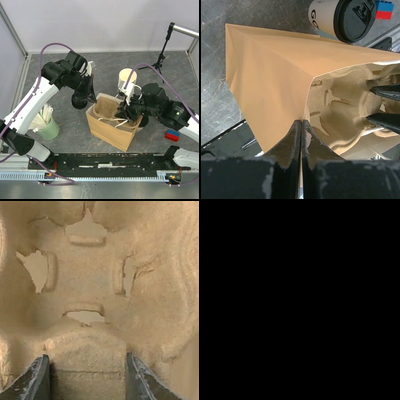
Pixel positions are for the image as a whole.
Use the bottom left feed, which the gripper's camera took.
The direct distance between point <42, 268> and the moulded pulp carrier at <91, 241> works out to 0.029 meters.
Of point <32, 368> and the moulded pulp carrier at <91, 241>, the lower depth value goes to point <32, 368>.
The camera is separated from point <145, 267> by 0.192 meters.
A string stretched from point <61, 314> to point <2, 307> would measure 0.042 meters.
